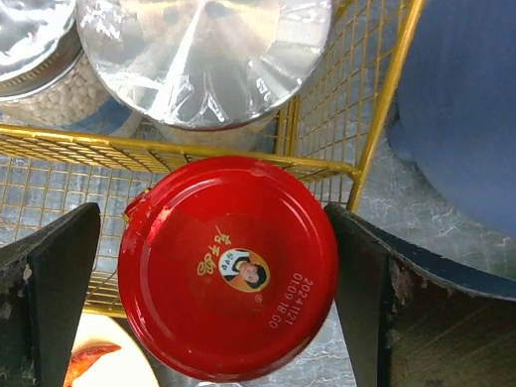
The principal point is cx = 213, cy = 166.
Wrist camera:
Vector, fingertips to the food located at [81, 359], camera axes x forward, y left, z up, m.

[0.114, 0.088, -0.114]

